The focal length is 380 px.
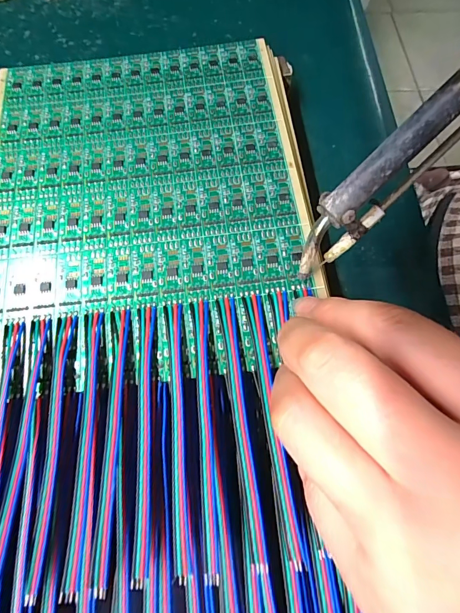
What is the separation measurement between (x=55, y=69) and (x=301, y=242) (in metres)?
0.183

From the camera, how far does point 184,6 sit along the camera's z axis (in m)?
0.280

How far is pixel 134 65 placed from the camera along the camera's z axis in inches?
8.13

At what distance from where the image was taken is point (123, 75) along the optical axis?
204 mm

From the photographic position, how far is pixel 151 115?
19.7 centimetres

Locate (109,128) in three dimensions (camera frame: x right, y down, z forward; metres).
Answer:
(-0.069, -0.100, 0.195)

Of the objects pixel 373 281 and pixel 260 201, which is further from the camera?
pixel 373 281

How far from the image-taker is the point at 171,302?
0.570ft

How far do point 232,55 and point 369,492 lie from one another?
0.741ft

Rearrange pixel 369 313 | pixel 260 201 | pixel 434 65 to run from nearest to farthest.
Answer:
pixel 369 313 → pixel 260 201 → pixel 434 65

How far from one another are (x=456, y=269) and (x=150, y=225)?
0.201 m

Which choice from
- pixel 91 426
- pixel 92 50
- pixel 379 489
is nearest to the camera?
pixel 379 489

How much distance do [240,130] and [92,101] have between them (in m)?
0.089

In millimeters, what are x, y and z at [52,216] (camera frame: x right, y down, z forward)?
(-90, -46, 180)

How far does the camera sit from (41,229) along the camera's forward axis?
0.178 meters

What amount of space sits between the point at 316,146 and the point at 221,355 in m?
0.162

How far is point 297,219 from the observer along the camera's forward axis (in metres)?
0.184

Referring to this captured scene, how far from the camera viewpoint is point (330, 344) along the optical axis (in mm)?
112

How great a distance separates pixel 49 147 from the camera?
0.626 ft

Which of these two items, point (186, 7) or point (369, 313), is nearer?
point (369, 313)

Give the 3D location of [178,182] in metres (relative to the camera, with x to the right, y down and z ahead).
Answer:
(-0.027, -0.065, 0.188)

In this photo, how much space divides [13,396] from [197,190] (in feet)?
0.412

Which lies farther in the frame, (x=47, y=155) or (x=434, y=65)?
(x=434, y=65)
